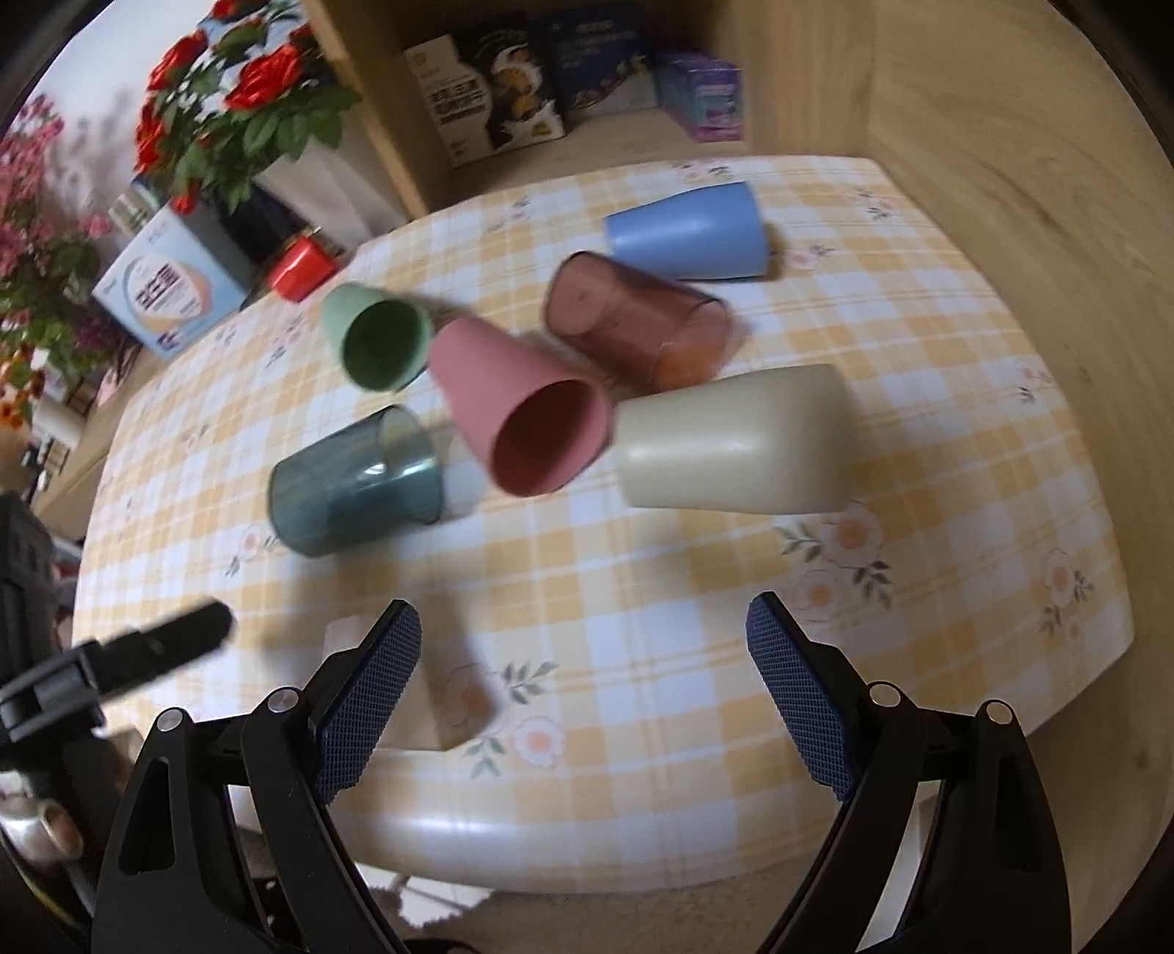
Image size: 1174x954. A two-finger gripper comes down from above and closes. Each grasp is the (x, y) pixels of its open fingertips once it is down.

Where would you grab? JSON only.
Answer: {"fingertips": [[433, 444], [564, 349]]}

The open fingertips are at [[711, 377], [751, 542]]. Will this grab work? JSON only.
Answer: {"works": true}

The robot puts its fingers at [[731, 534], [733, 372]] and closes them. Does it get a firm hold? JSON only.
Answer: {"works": true}

